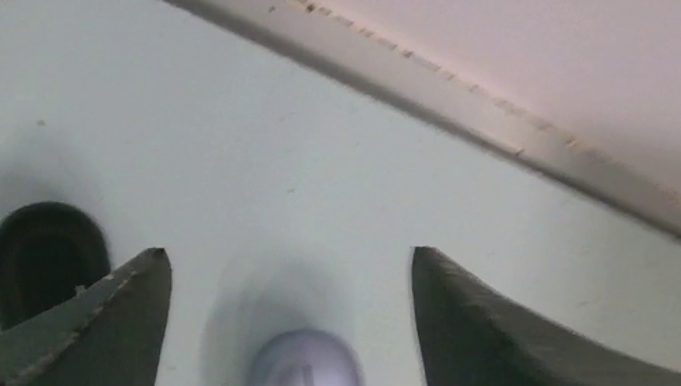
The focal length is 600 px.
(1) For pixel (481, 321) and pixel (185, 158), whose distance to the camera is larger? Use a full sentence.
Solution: For pixel (481, 321) versus pixel (185, 158), the deeper object is pixel (185, 158).
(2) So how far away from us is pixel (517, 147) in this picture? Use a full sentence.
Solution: The z-distance from the camera to pixel (517, 147) is 0.331 m.
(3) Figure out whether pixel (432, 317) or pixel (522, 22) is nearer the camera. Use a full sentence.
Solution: Between pixel (522, 22) and pixel (432, 317), the lens is nearest to pixel (432, 317).
